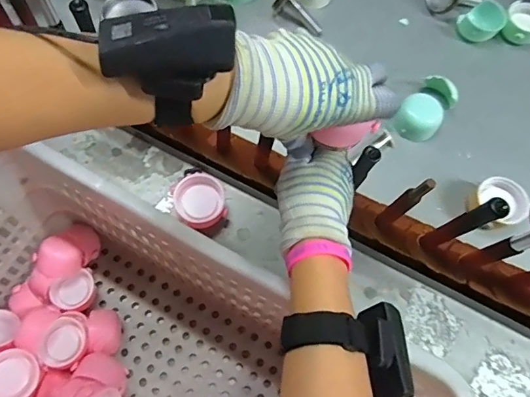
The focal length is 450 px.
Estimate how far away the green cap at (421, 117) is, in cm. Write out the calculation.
Edges: (431, 95), (405, 139)
Physical size ~ 6.7 cm
Apparent size = sqrt((431 - 405)**2 + (139 - 95)**2) = 51 px
Depth = focal length * physical size / apparent size = 450 * 6.7 / 51 = 59.1 cm
